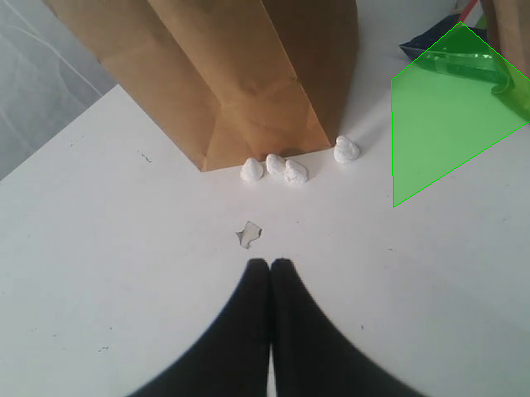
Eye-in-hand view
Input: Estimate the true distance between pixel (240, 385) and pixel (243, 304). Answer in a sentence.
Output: Pixel (240, 385) and pixel (243, 304) sit about 2.8 centimetres from each other.
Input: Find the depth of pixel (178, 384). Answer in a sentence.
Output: Looking through the camera, pixel (178, 384) is about 6.1 centimetres away.
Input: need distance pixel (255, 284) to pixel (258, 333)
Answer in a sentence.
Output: Taking depth into account, pixel (255, 284) and pixel (258, 333) are 2.0 centimetres apart.
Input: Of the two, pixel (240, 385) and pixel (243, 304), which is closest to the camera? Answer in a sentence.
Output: Weighing pixel (240, 385) against pixel (243, 304) for camera distance, the nearer is pixel (240, 385).
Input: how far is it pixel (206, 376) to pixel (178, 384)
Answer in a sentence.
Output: A string stretched from pixel (206, 376) to pixel (178, 384) would measure 0.5 centimetres.
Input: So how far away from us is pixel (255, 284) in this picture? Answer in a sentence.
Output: Pixel (255, 284) has a depth from the camera of 9.9 centimetres.
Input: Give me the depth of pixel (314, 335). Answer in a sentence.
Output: Seen from the camera, pixel (314, 335) lies at a depth of 7.7 centimetres.
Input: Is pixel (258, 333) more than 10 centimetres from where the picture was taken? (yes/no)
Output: no
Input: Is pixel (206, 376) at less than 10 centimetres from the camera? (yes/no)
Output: yes
